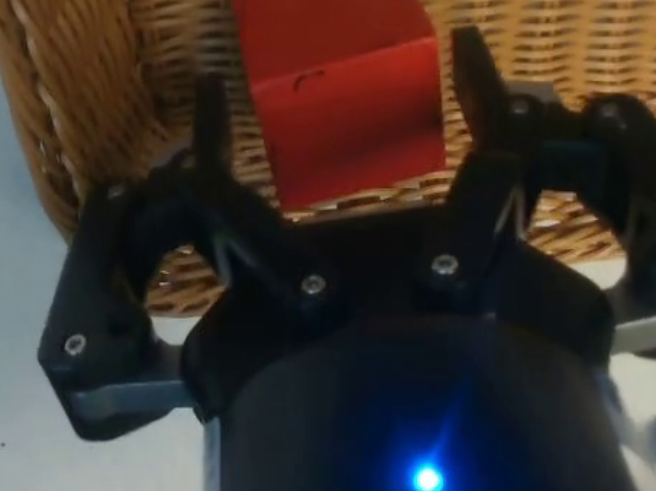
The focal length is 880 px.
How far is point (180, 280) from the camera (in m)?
0.292
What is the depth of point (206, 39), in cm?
27.7
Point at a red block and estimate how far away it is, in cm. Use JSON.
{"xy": [323, 23], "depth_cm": 23.9}
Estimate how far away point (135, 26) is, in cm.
27.2
